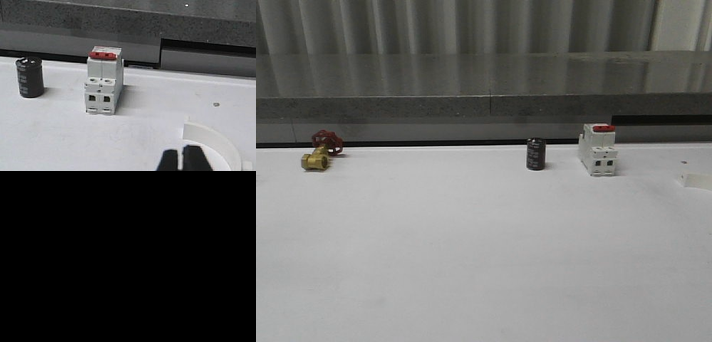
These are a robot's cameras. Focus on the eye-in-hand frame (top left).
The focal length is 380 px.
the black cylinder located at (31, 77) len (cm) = 5
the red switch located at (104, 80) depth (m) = 0.46
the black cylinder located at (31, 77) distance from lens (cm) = 47
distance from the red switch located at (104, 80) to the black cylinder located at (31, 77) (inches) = 4
